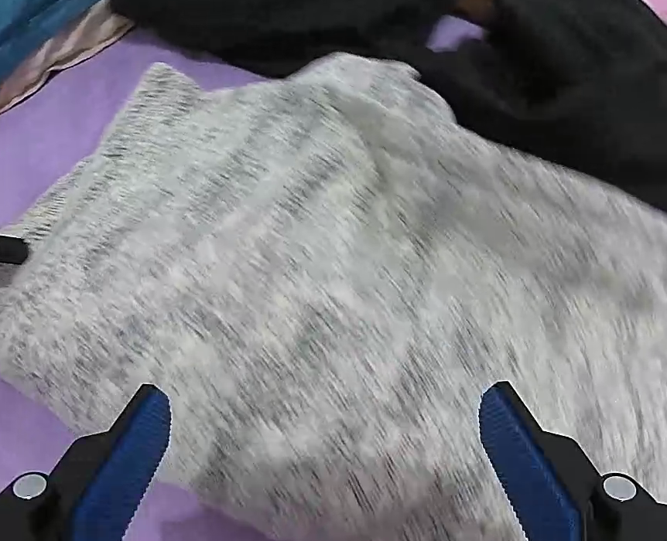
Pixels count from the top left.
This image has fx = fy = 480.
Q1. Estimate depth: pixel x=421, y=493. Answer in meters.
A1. 0.190 m

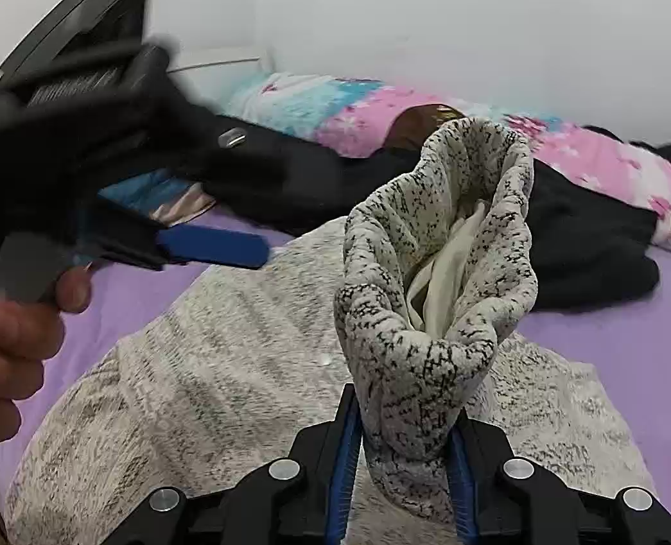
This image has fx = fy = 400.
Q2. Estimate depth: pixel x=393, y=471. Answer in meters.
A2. 0.102 m

